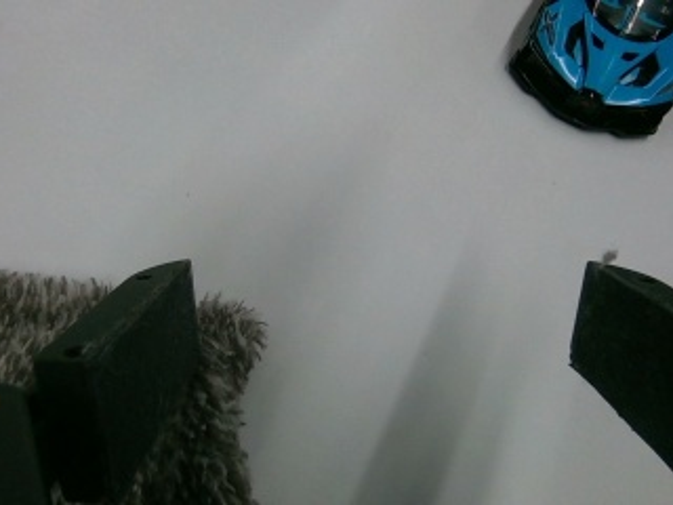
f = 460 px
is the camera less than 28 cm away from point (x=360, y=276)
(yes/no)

Yes.

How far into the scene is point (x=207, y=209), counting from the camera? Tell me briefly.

Estimated at 15.5 cm.

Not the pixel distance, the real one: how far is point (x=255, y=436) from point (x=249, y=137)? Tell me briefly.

Roughly 10.2 cm in a straight line.

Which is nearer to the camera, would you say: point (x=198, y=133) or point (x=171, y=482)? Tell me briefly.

Point (x=171, y=482) is in front.

